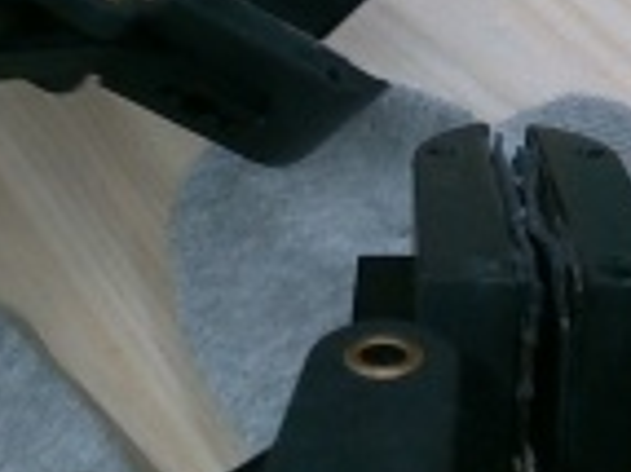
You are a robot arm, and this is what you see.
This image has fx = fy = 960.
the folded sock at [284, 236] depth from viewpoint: 188 millimeters
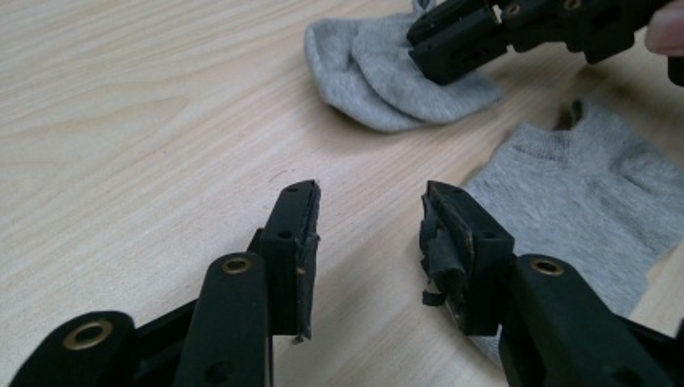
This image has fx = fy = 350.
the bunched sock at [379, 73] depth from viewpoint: 168 millimeters
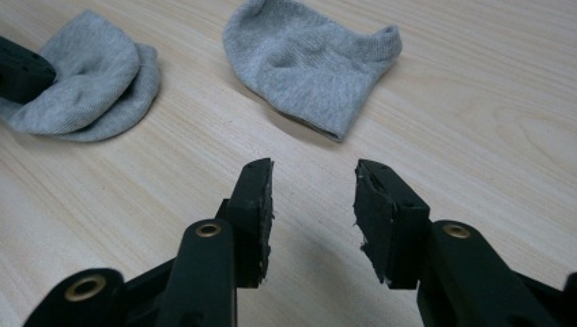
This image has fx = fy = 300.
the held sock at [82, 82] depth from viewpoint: 158 millimeters
